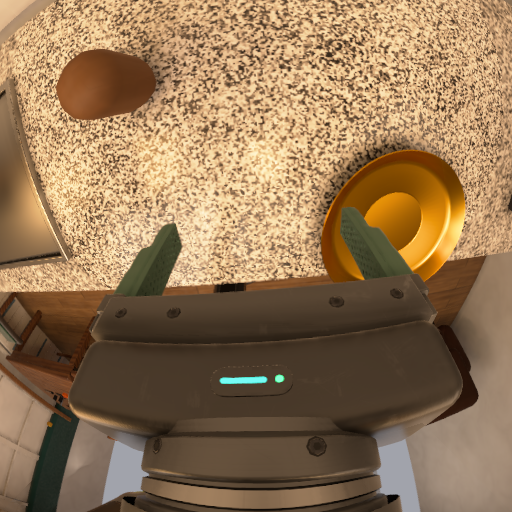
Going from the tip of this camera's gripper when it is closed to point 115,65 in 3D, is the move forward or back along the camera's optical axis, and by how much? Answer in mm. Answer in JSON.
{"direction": "forward", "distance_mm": 21}

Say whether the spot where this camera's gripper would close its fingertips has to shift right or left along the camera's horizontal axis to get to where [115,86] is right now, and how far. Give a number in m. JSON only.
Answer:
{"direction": "left", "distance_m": 0.157}

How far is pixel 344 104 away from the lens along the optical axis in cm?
33.5

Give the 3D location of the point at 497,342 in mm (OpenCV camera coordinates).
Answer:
(2270, 813, 1417)

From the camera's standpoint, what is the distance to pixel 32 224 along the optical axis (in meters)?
0.44

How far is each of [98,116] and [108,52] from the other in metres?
0.08

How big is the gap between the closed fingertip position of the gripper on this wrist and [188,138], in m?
0.30

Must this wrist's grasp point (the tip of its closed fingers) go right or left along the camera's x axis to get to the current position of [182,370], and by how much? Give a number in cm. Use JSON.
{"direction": "left", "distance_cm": 2.0}

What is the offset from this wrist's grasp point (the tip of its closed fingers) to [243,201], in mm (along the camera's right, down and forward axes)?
(-25, -80, 279)

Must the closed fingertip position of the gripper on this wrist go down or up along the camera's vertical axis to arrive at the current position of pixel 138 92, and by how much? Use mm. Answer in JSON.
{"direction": "up", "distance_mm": 196}

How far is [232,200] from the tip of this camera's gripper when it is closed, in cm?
29.3

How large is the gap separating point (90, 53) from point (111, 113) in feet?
0.30

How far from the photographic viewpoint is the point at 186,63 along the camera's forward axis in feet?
0.97

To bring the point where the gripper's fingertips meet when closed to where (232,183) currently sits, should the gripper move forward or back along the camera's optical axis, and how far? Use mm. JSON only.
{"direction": "forward", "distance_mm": 259}

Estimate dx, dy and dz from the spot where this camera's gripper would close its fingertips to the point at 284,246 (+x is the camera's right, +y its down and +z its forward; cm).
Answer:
(5.6, 0.0, 33.6)

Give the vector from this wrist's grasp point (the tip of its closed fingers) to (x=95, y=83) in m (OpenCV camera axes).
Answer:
(-0.170, -0.161, 0.012)

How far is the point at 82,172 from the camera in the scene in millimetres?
394

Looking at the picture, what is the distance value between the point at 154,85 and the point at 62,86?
0.504 ft

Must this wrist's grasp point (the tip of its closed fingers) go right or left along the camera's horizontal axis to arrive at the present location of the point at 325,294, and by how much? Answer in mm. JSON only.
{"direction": "right", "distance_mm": 20}

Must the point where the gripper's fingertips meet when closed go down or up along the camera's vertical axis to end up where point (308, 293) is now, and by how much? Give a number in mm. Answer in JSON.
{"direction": "down", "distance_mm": 31}
